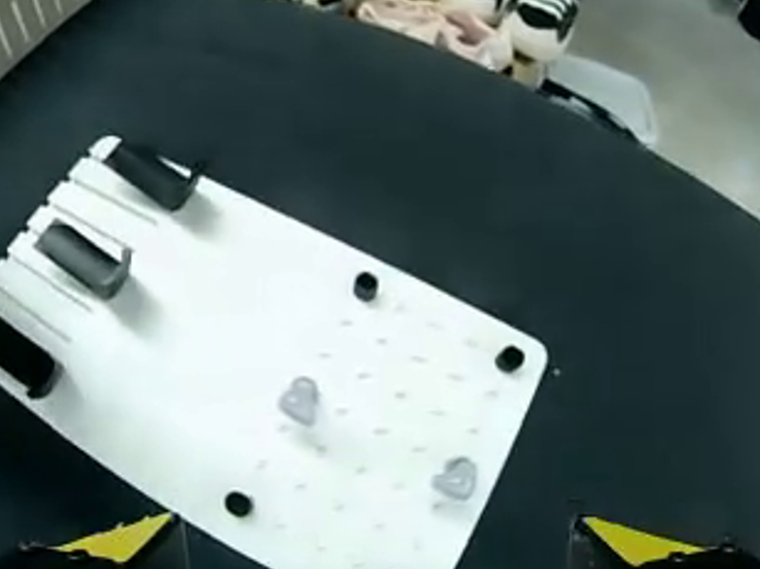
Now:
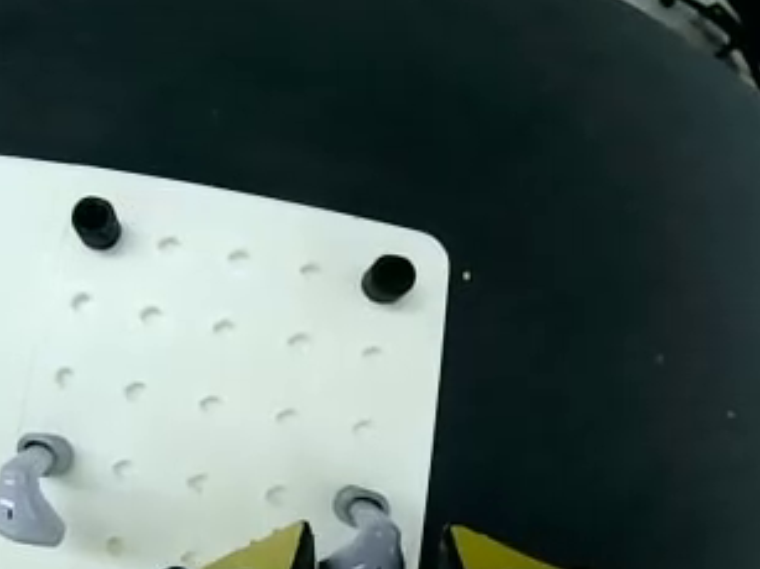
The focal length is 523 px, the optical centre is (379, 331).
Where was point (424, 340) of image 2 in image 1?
[521, 396]
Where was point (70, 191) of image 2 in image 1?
[355, 265]
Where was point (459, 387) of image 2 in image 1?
[533, 432]
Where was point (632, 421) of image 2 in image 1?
[639, 493]
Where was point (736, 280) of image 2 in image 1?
[755, 427]
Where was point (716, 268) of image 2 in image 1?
[740, 414]
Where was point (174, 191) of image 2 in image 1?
[411, 282]
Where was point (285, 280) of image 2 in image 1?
[456, 345]
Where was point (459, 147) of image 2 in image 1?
[574, 296]
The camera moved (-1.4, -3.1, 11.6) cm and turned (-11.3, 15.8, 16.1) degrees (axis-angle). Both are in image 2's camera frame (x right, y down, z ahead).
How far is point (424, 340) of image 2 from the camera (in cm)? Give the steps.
Match in image 1: (521, 396)
Lens distortion: small
Without the rotation = (521, 396) rotated by (11.3, -15.8, -16.1) degrees = (372, 272)
Shift in y = 272 - 340 = -68 px
Pixels from centre = 272 - 331 = -59 px
Depth = (focal length * move down - pixels from centre * move ahead) / shift = (523 * (-3.1) - (-59) * 11.6) / (-68) = (-1621.3 - (-684.4)) / (-68) = -936.9 / (-68) = 13.8 cm
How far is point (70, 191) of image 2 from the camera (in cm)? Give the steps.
Match in image 1: (355, 265)
Lens distortion: too large to triangulate
Depth: about 12.6 cm
